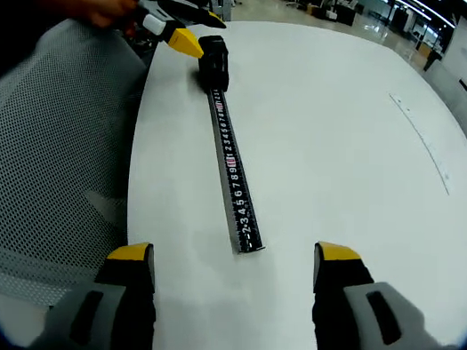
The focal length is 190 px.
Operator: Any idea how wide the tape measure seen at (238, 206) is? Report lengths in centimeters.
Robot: 2.5
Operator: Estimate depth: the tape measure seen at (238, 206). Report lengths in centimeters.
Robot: 18.7
